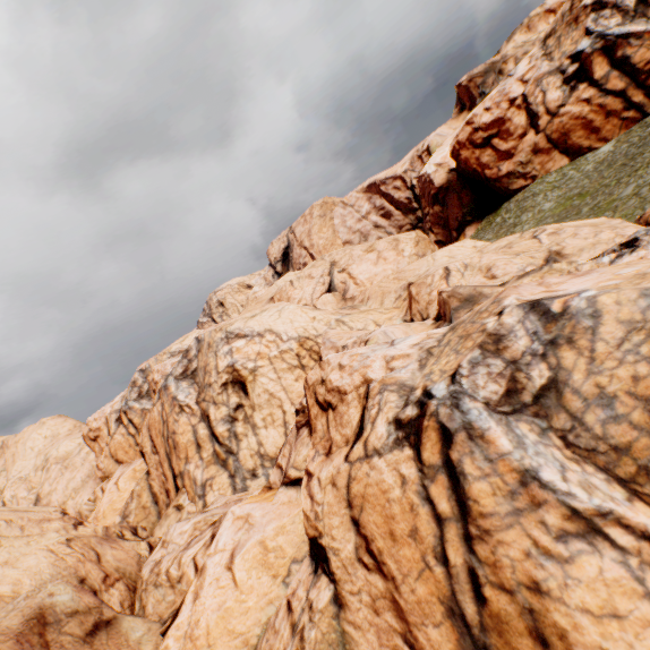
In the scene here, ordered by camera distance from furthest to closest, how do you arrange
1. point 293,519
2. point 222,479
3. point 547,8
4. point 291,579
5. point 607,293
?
1. point 547,8
2. point 222,479
3. point 293,519
4. point 291,579
5. point 607,293

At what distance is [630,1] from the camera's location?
33.7 meters

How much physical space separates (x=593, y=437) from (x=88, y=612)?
17070 mm

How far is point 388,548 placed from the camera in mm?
8827

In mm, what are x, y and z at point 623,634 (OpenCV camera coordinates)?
(4350, 4522, 5475)

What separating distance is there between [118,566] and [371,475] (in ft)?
51.0

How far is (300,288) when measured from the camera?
4564 centimetres

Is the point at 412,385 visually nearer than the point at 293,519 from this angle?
Yes

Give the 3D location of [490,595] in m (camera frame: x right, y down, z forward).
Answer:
(3.04, 4.96, 6.80)

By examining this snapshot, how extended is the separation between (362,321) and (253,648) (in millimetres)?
20069

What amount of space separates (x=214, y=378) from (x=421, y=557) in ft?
71.4

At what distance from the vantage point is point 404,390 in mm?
9933

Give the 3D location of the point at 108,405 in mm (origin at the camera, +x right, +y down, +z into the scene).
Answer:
(-27741, 10300, 45436)

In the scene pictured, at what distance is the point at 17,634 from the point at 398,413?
1293cm

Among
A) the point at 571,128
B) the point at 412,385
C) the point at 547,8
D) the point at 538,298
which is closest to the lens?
the point at 538,298

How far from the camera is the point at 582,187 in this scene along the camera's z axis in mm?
32424

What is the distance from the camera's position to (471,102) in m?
60.4

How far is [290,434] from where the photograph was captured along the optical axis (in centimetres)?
1919

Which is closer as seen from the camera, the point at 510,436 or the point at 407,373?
the point at 510,436

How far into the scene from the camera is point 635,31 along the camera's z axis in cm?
3227

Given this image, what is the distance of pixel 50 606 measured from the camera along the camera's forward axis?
39.6 ft

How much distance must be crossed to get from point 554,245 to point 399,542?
766 inches

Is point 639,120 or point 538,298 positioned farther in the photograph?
point 639,120
